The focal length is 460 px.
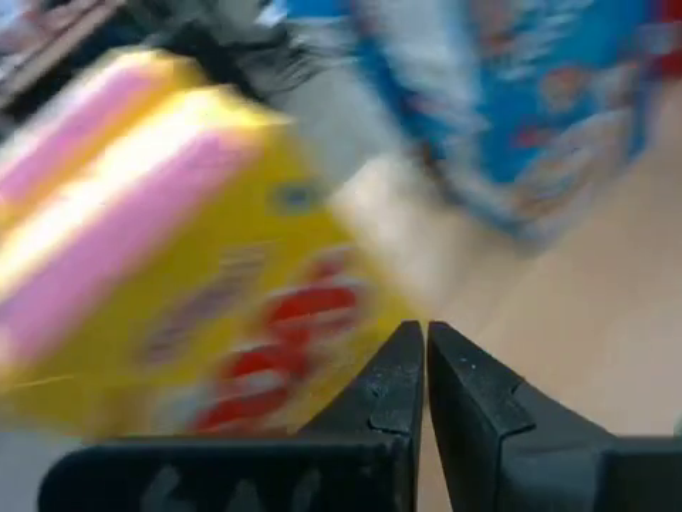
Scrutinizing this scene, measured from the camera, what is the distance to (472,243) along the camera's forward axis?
20.0 centimetres

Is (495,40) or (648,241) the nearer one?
(495,40)

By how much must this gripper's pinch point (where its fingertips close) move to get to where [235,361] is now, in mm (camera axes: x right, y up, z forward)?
(-45, -5, 4)

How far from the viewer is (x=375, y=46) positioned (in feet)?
0.514

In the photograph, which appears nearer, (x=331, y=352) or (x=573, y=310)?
(x=331, y=352)

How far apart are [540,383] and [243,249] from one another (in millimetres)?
112

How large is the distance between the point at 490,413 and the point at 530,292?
0.403 feet

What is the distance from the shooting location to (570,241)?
0.176 m

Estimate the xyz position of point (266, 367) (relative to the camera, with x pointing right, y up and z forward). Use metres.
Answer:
(-0.019, -0.028, 0.118)

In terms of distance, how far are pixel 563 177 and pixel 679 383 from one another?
77 mm

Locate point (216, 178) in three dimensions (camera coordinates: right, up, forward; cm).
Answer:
(-2.3, 1.5, 9.0)

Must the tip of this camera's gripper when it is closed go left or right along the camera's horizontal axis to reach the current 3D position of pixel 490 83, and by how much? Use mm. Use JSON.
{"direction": "right", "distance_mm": 22}

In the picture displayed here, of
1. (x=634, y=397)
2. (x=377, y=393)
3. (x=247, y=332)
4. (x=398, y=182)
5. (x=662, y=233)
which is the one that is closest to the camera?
(x=377, y=393)

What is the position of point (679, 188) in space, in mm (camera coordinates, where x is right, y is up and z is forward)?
(130, 26, 165)

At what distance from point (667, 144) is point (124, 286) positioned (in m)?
0.203

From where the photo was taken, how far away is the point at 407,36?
0.135 meters

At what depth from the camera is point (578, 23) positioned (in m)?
0.129

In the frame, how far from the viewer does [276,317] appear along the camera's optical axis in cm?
11.3

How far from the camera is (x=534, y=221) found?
0.167 metres

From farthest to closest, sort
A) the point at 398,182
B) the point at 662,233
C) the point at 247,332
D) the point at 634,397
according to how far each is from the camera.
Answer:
the point at 398,182 → the point at 662,233 → the point at 634,397 → the point at 247,332

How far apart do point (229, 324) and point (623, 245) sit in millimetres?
145

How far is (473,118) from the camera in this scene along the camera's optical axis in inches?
5.55

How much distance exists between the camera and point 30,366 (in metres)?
0.086

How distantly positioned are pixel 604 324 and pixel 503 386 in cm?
10.4

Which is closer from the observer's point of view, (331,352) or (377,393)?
(377,393)

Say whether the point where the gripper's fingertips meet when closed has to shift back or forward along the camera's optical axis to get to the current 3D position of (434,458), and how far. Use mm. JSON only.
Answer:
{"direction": "forward", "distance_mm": 47}

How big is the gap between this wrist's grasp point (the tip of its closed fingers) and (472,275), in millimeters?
91
